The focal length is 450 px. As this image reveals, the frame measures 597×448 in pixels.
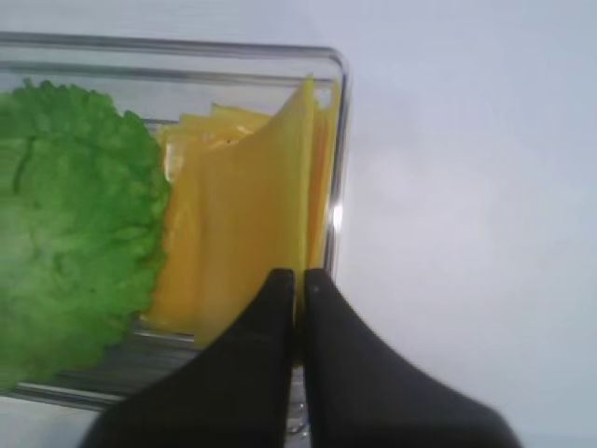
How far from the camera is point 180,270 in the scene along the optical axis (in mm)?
189

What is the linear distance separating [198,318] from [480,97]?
0.171 metres

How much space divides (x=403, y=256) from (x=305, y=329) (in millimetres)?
126

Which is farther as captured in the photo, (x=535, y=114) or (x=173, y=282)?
(x=535, y=114)

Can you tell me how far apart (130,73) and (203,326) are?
112 mm

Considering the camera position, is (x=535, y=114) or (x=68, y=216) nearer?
(x=68, y=216)

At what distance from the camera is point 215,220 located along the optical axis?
188 millimetres

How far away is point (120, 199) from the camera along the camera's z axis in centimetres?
19.6

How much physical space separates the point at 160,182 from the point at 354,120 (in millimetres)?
101

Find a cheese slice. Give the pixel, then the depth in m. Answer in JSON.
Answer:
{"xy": [244, 225], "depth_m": 0.178}

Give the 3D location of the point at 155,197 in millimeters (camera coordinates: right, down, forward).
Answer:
(-62, -5, 195)

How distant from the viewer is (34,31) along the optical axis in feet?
0.859

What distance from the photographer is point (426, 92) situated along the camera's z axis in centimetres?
23.2

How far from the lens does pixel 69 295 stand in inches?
7.34

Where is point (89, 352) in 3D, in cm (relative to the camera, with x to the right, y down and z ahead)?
(-7.9, 5.3, 17.0)

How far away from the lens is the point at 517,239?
216 millimetres

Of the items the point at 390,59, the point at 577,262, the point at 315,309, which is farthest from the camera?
the point at 390,59

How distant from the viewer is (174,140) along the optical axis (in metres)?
0.204
